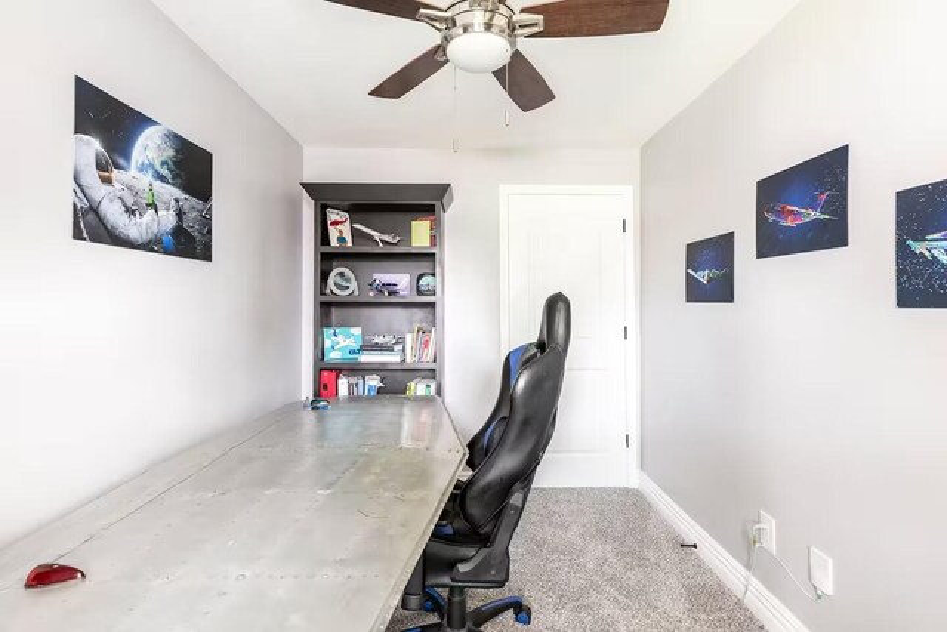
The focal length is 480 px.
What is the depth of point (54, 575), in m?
0.84
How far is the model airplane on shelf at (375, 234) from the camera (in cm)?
317.3
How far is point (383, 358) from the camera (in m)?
3.07
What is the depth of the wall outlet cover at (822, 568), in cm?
158.2
